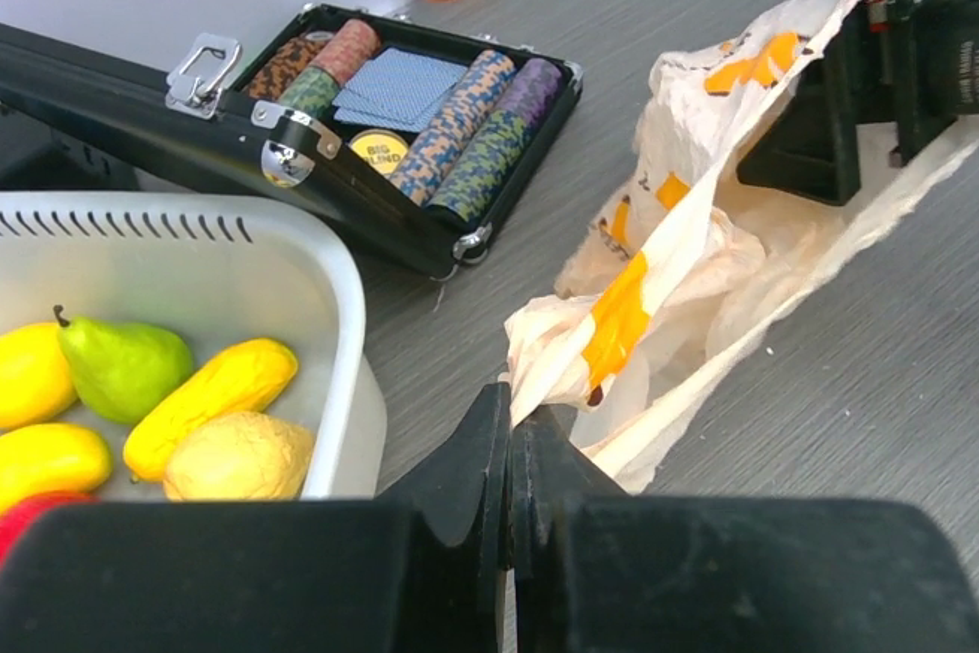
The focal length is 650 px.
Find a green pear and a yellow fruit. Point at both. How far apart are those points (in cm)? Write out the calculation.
Green pear: at (130, 360), depth: about 41.3 cm
Yellow fruit: at (244, 375), depth: about 42.6 cm
Difference in the image plane: about 6.9 cm
Depth difference = 42.6 - 41.3 = 1.3 cm
Straight-line distance = sqrt(difference in the image plane^2 + depth difference^2) = sqrt(6.9^2 + 1.3^2) = 7.0 cm
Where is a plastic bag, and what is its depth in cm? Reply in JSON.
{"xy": [658, 268], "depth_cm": 14.6}
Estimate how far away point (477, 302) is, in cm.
48.6
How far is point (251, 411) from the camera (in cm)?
43.1
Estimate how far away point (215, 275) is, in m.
0.402
